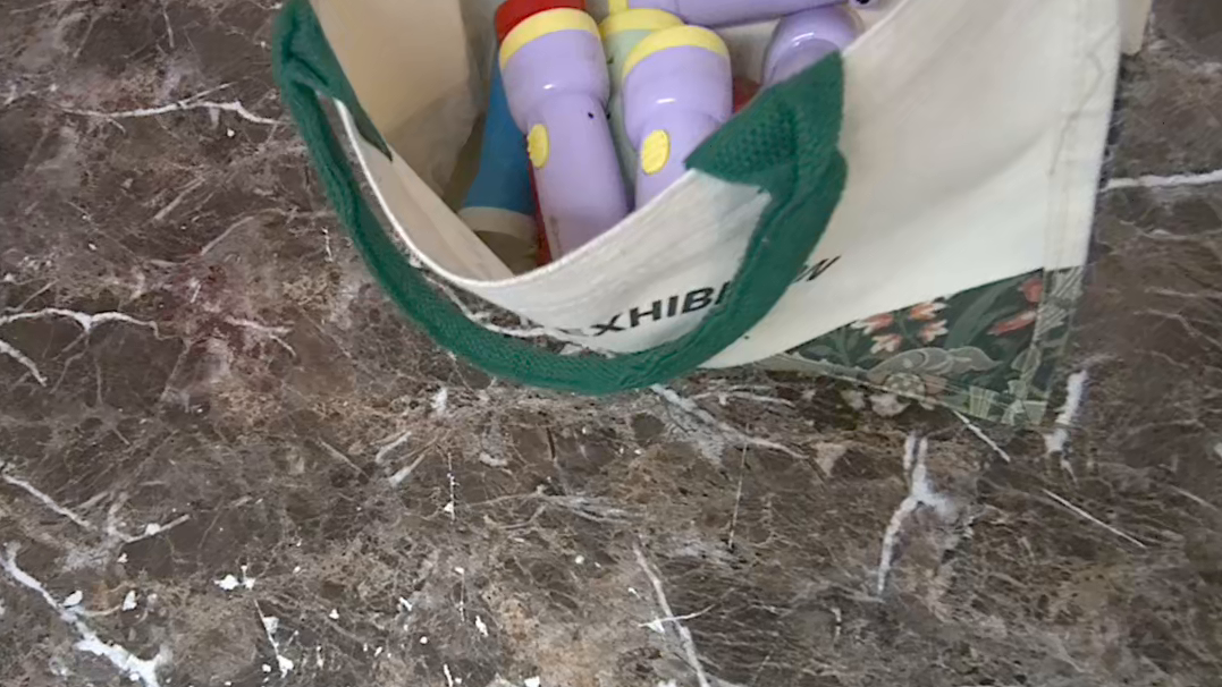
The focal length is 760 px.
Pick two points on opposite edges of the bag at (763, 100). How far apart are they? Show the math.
Real span ≈ 22.0 cm
Opposite edges: (286, 100), (1111, 100)
Apparent span = 1111 - 286 = 825 px
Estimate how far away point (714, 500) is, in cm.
35.9
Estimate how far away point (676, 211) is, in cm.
19.9
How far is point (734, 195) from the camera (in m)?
0.19
